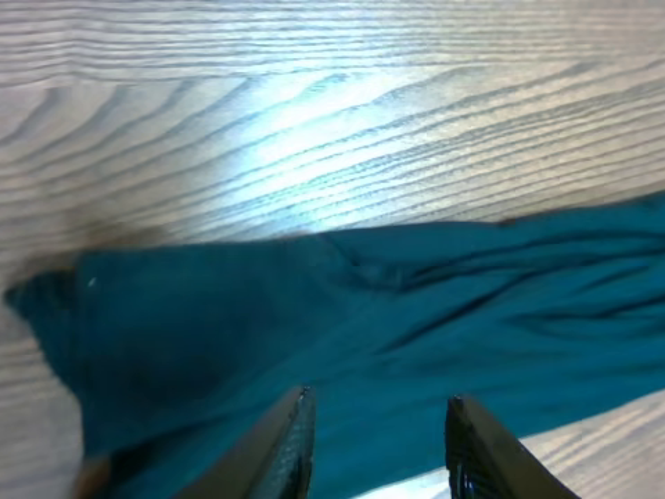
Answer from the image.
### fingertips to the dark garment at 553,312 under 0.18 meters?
Nope

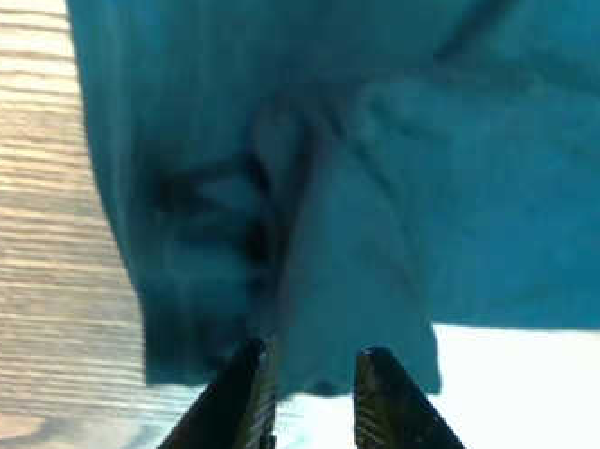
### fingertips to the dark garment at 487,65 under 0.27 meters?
Yep

